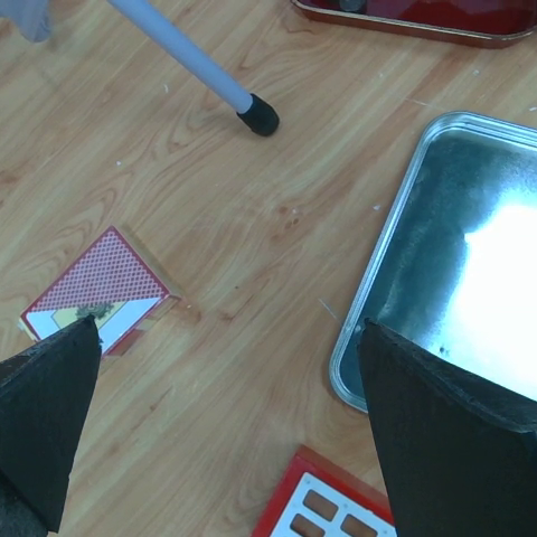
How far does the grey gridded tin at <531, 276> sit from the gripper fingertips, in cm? 20.8 cm
